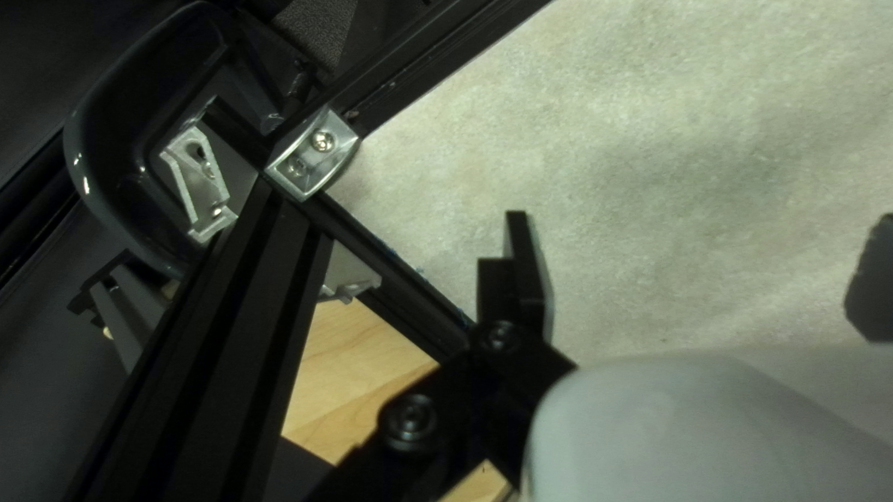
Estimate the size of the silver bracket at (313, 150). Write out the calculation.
Physical size ≈ 3.5 cm
Edges: (279, 184), (344, 122)
Size in the image = √((344 − 279)² + (184 − 122)²) = 90 px
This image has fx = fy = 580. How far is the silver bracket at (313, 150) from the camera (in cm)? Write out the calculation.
Depth = focal length × physical size / size in the image = 580 × 3.5 / 90 = 22.6 cm
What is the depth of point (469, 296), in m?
0.29
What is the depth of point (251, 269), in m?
0.19
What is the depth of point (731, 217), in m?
0.26
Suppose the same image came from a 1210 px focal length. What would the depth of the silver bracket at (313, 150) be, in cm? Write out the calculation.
Depth = focal length × physical size / size in the image = 1210 × 3.5 / 90 = 47.1 cm
